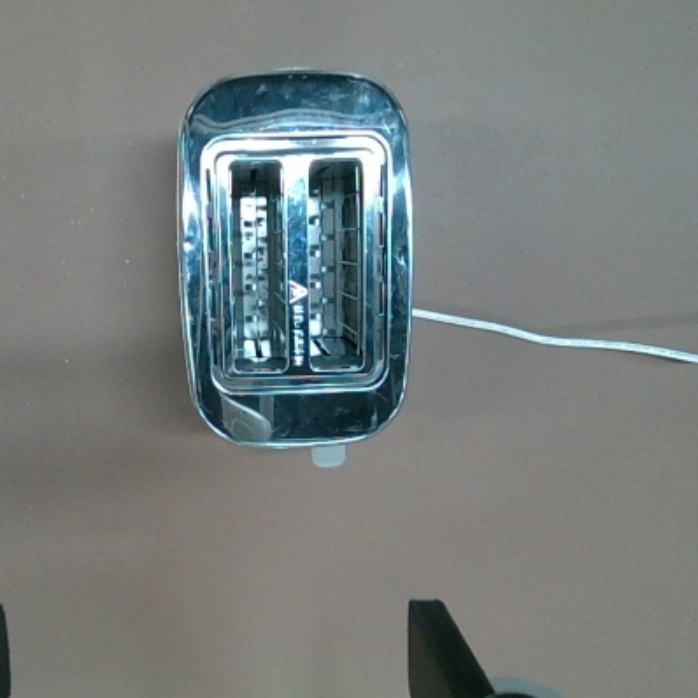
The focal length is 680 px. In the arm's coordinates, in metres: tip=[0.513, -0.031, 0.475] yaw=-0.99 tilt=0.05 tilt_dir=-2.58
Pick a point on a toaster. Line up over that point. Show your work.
Toaster: pixel (293, 255)
Where the gripper would land: (233, 381)
Offset right in the picture ~ 0.042 m
Offset up in the picture ~ 0.084 m
Picture right, in the arm's axes = (cos(yaw), sin(yaw)) = (cos(-0.99), sin(-0.99)) = (0.549, -0.836)
Picture up, in the arm's axes = (-sin(yaw), cos(yaw)) = (0.836, 0.549)
Move = offset right * picture right + offset up * picture up = 0.042 * (0.549, -0.836) + 0.084 * (0.836, 0.549) = (0.093, 0.011) m
Target = tip + move = (0.513, -0.031) + (0.093, 0.011) = (0.606, -0.020) m
Distance to move = sqrt(0.093**2 + 0.011**2) = 0.094 m
Lined up before the move (within 0.02 m)? 0.094 >= 0.02, so no
